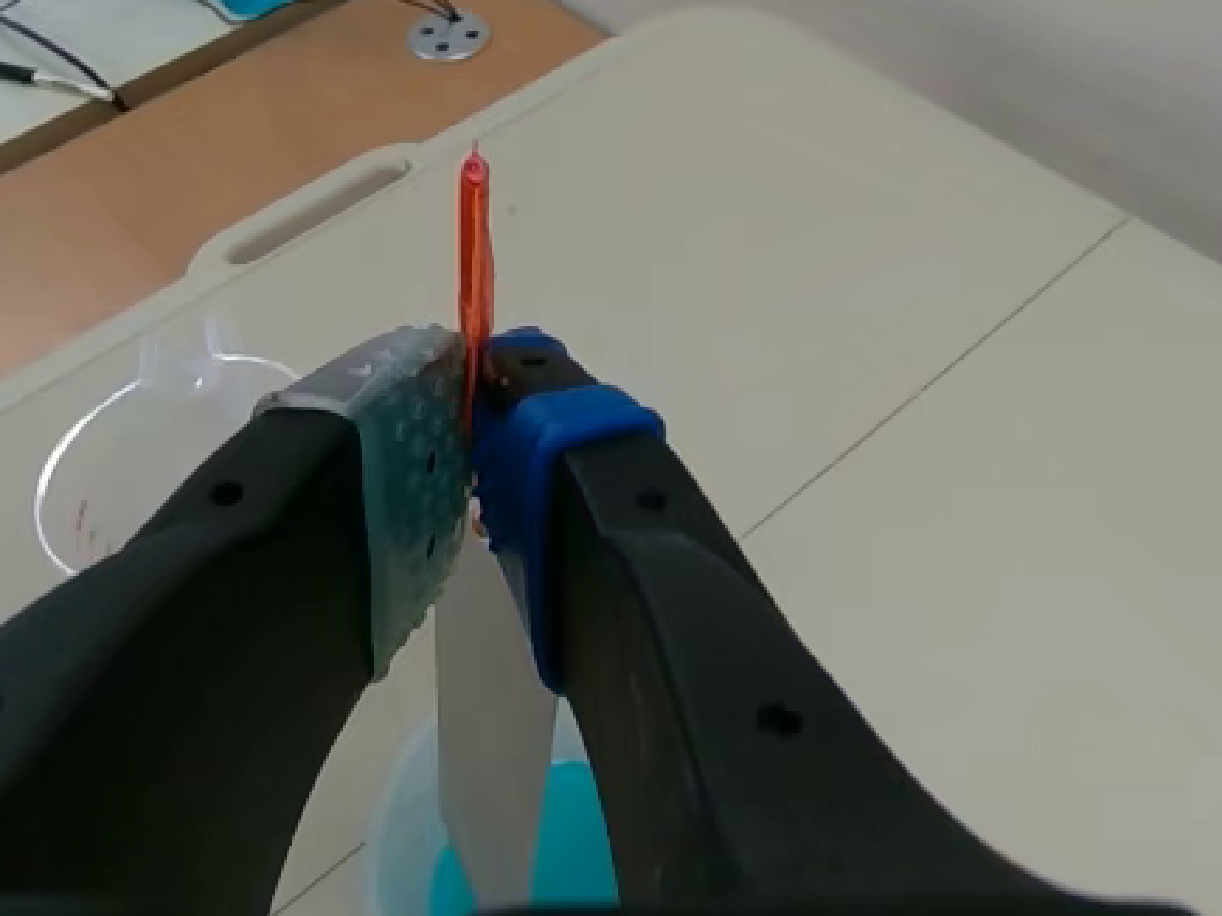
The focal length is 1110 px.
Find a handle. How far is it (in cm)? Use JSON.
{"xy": [240, 245], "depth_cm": 54.5}
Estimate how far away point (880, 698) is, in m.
0.372
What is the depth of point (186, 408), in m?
0.381
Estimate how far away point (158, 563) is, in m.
0.079
